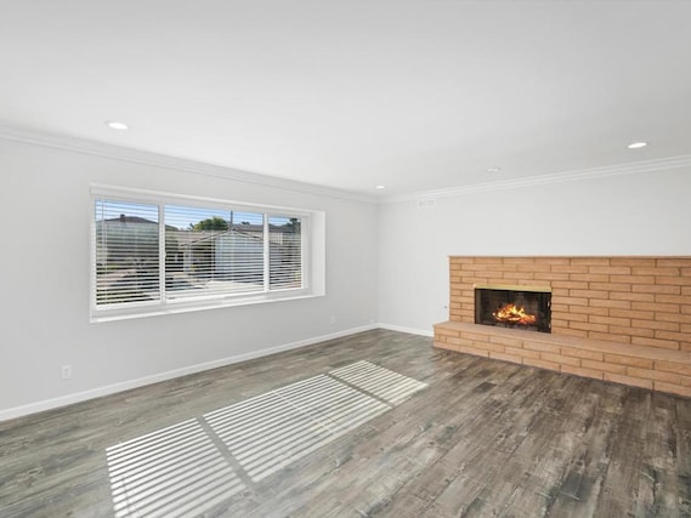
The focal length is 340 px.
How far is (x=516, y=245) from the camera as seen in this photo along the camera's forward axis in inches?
198

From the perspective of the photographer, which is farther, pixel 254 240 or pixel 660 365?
pixel 254 240

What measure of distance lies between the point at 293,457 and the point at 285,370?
5.88 feet

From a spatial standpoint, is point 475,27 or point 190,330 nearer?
point 475,27

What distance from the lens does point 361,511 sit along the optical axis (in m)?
1.87

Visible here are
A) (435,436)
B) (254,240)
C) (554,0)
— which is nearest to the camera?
(554,0)

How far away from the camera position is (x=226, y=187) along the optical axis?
4.32m

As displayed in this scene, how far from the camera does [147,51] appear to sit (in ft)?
5.90

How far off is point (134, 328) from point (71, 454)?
136 centimetres

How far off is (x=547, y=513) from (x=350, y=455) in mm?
1180

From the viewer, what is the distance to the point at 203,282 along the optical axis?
4299 millimetres

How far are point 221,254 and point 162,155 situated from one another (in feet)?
4.50

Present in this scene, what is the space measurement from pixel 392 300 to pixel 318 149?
11.9 ft

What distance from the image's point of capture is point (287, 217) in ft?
17.6

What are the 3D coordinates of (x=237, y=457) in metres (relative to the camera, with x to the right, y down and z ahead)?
(-0.75, 1.38, 2.37)

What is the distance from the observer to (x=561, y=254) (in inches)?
183

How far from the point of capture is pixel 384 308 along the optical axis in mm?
6521

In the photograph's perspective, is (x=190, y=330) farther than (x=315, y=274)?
No

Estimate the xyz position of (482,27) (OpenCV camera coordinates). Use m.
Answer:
(0.65, -1.10, 1.64)

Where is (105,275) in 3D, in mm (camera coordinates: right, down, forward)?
(-2462, 174, 3477)

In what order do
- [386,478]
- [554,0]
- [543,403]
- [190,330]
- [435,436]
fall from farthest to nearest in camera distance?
[190,330] → [543,403] → [435,436] → [386,478] → [554,0]

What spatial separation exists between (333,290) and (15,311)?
3855 millimetres

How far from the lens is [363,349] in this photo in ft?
16.5
